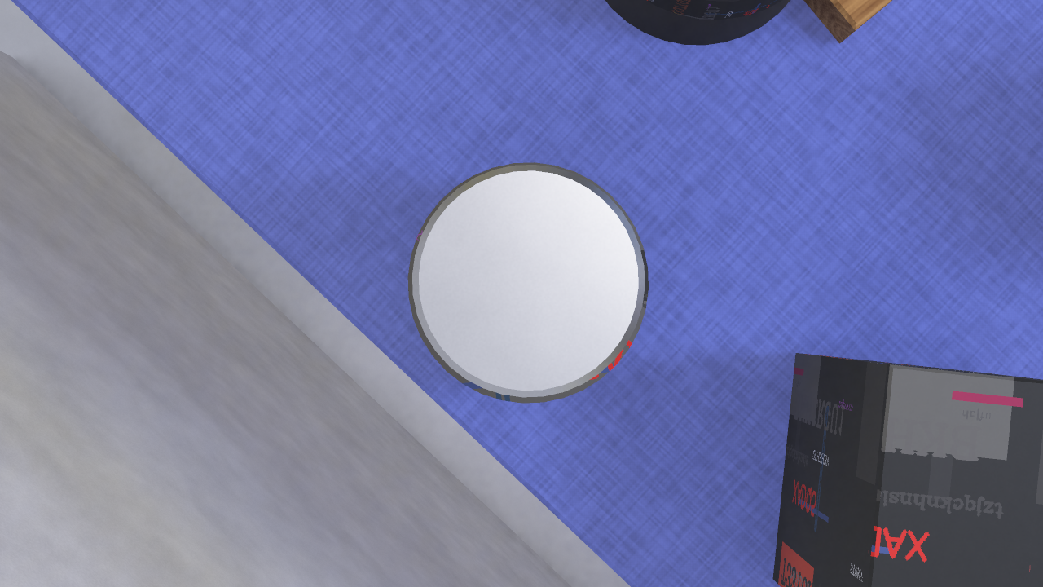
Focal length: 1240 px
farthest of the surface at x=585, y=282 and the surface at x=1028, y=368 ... surface at x=1028, y=368
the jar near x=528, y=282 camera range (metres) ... 0.351
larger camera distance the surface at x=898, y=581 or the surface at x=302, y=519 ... surface at x=302, y=519
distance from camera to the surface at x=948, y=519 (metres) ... 0.339
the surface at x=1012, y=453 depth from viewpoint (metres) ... 0.340
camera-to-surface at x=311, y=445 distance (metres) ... 0.816
